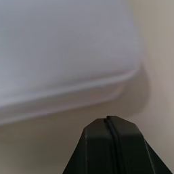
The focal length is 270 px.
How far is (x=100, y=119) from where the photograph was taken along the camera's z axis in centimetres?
8.8

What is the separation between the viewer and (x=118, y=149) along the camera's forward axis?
0.220 ft

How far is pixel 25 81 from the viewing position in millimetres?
88

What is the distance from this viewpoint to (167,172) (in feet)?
0.214

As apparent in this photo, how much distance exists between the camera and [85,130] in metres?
0.080

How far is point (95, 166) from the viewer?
0.063 meters

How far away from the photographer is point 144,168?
63mm

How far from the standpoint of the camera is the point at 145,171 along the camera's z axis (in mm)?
62
